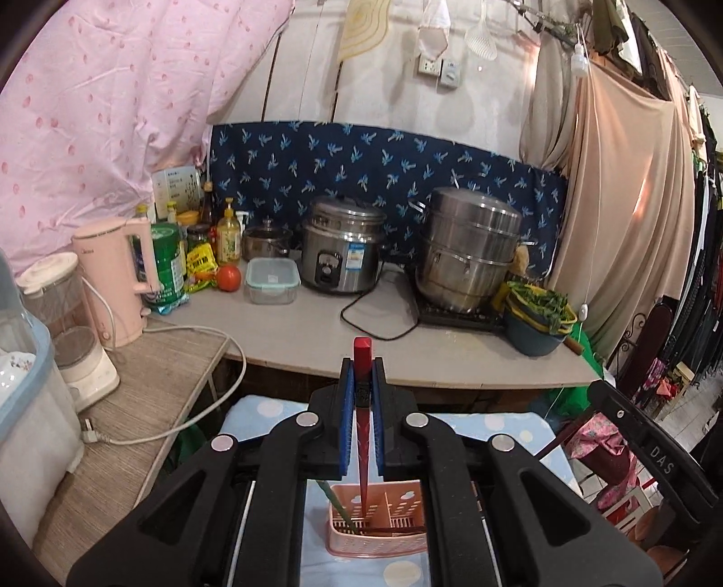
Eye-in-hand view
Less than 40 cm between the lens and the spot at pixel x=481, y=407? No
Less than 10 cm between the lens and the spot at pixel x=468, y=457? Yes
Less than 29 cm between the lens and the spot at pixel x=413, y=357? No
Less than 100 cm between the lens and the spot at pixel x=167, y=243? Yes
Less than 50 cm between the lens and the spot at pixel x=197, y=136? No
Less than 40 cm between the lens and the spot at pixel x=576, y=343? No
